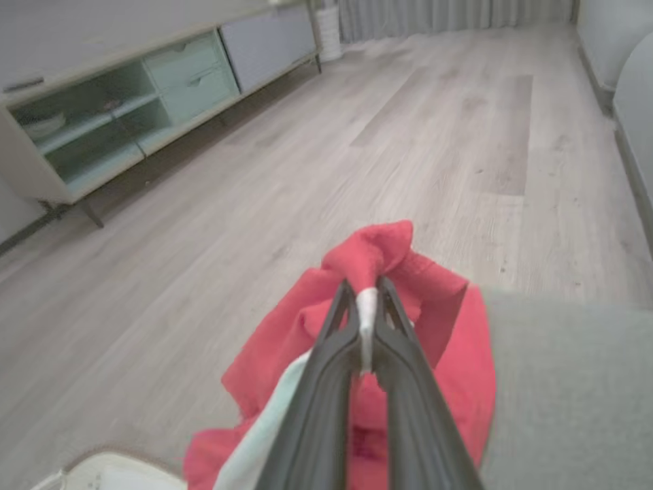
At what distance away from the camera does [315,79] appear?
2499mm

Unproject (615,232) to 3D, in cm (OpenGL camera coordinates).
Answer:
(74.8, 3.5, -76.9)

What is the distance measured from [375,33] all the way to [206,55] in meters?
2.24

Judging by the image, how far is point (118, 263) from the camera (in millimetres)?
1193

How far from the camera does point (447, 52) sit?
238.5 cm

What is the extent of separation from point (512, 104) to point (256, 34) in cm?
144.3

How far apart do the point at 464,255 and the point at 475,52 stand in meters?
2.08

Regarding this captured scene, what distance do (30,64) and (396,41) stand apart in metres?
2.67

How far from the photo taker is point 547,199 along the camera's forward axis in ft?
3.05

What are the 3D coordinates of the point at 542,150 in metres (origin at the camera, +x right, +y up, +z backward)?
(0.779, 0.344, -1.125)

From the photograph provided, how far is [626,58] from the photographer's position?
1057 mm

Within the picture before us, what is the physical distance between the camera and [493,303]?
29.7 cm

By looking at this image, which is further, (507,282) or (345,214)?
(345,214)

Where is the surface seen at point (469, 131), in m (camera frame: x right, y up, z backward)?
(0.606, 0.486, -1.363)

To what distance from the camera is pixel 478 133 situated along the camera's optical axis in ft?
4.35

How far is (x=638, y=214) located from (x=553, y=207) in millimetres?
213

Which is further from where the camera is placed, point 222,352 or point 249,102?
point 249,102

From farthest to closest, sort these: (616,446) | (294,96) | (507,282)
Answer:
(294,96), (507,282), (616,446)

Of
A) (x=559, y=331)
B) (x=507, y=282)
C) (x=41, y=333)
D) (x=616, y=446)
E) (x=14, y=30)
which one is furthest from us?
(x=14, y=30)

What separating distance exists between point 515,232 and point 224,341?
808 mm

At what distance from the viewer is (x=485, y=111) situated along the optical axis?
1.48 metres

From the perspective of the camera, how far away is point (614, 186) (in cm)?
89.6
